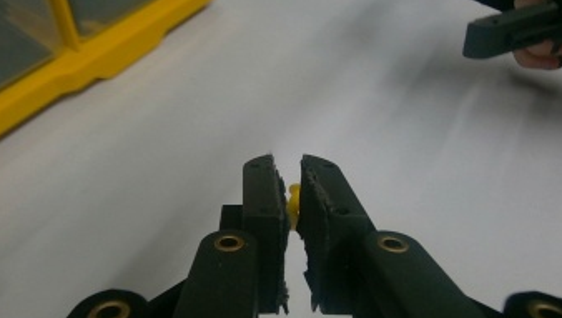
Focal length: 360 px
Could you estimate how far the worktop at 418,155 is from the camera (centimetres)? 25.1
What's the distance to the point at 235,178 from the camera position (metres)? 0.212
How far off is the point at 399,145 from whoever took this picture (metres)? 0.253
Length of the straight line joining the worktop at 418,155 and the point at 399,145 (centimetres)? 1.4
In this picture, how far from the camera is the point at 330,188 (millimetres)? 80
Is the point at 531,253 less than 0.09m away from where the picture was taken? nope
